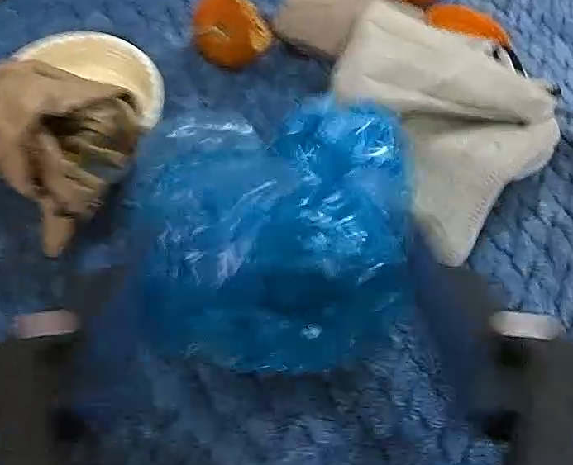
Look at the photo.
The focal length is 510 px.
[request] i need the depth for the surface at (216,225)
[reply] It's about 102 millimetres away.
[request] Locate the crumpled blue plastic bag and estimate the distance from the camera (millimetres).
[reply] (274,227), 104 millimetres
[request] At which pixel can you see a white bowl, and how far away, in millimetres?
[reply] (110,64), 162 millimetres
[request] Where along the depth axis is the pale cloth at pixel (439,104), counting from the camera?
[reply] Looks like 156 millimetres.
